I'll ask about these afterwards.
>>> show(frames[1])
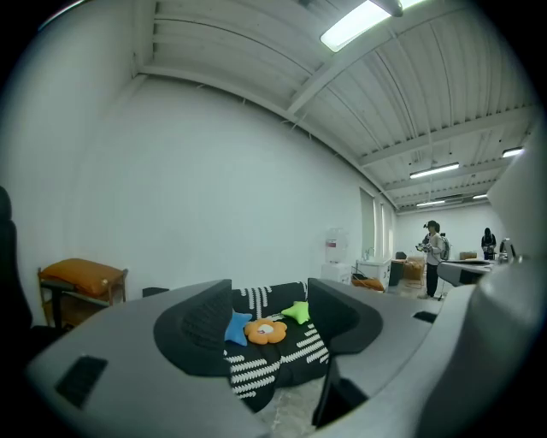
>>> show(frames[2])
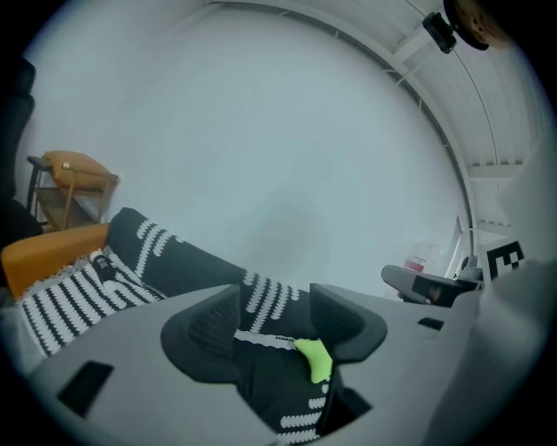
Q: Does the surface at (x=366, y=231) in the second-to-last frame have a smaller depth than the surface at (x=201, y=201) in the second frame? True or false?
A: False.
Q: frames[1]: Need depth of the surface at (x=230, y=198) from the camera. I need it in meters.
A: 1.18 metres.
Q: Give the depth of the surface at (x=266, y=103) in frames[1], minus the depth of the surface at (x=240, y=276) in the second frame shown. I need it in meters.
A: 0.66 metres.
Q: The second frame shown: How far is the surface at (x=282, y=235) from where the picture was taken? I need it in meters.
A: 0.72 metres.
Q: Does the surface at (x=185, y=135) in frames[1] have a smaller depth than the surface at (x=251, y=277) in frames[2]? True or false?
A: False.
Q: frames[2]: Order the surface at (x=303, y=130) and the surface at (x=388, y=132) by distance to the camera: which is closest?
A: The surface at (x=303, y=130).
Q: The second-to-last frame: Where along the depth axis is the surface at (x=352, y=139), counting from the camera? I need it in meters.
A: 1.99 metres.
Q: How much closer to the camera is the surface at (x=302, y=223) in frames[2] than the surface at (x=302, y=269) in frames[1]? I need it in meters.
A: 0.76 metres.
